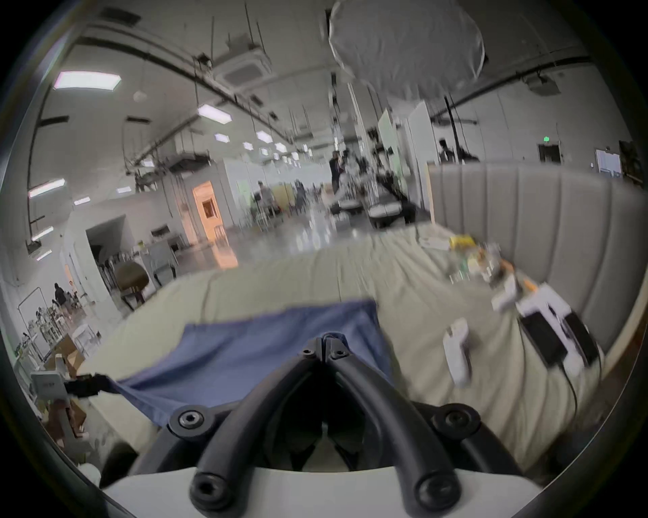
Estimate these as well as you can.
* **Euclidean distance the spot at 366,105 to the spot at 180,212 (meters):** 8.05
* **measured distance the spot at 484,190 to the spot at 338,224 (meters):** 3.07
* **camera range to the spot at 237,248 (meters):** 4.33
